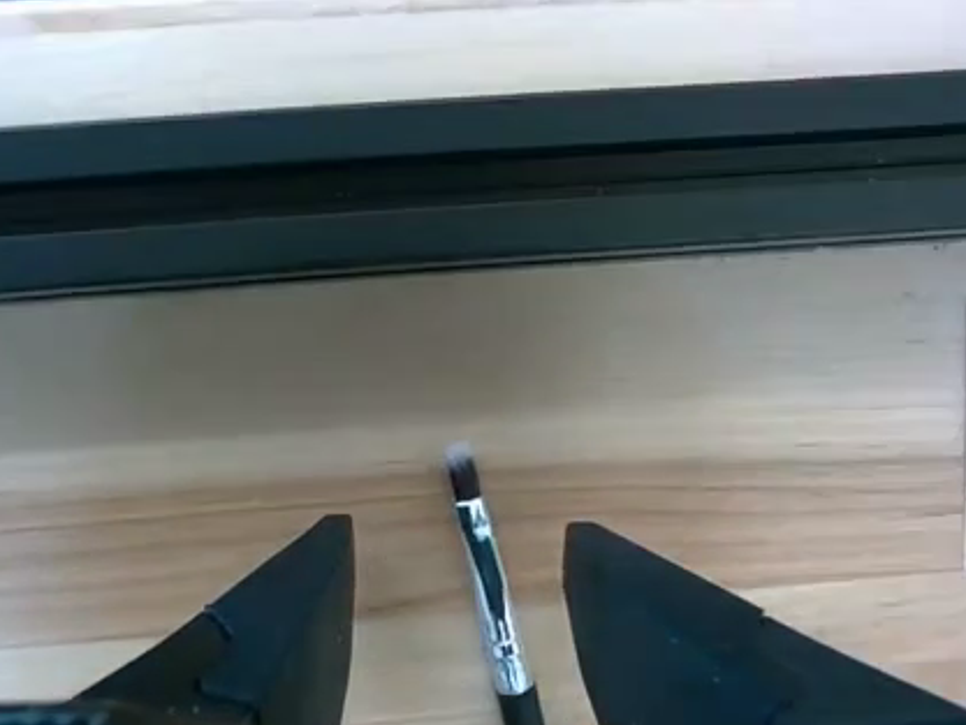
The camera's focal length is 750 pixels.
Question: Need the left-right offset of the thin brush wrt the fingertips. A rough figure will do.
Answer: 9 mm right, more or less.

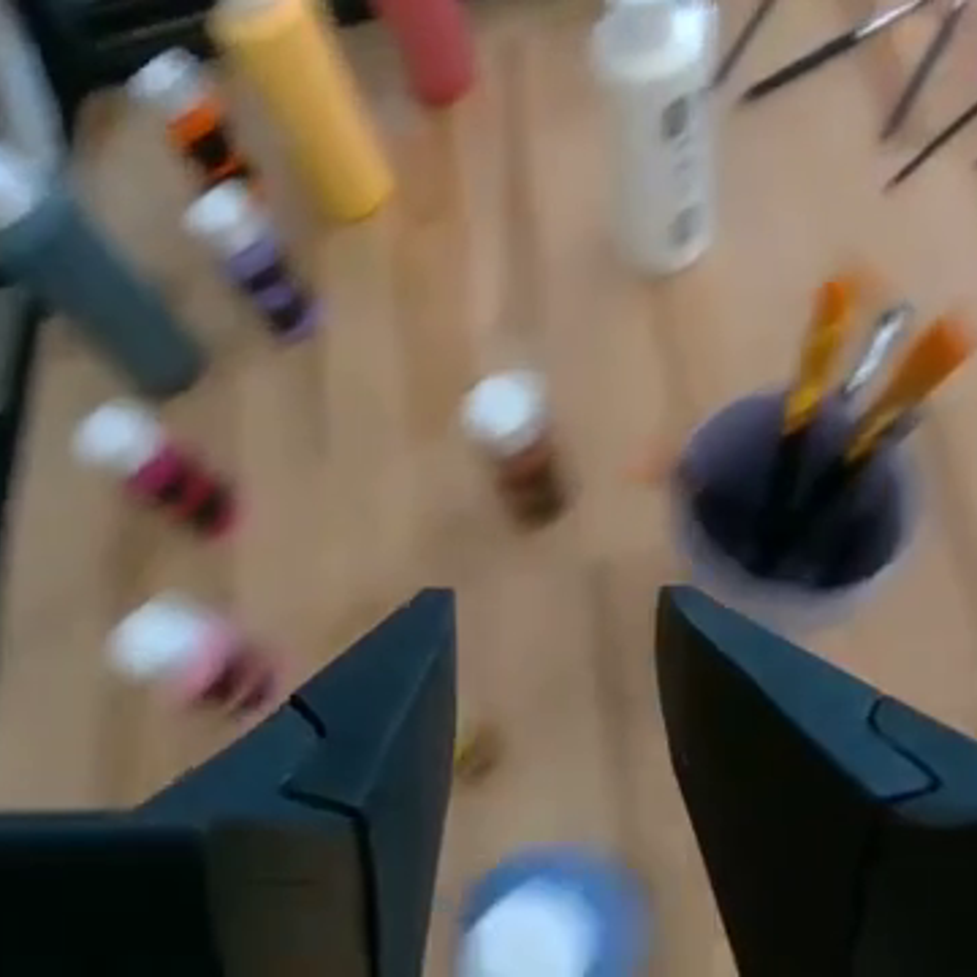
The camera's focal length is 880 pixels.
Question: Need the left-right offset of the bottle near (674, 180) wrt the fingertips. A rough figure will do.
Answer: 75 mm right, more or less.

